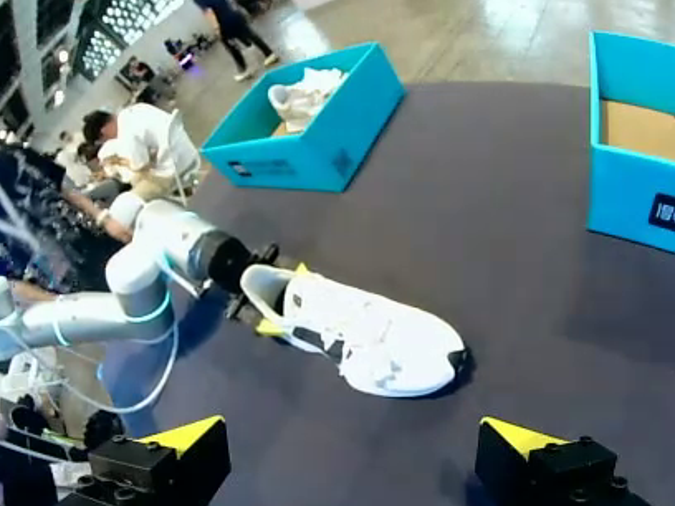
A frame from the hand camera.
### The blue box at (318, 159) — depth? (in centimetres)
~53.8 centimetres

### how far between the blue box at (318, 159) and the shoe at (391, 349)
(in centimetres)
~34.7 centimetres

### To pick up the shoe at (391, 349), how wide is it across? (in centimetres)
~8.8 centimetres

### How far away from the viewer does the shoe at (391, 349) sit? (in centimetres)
~35.6 centimetres

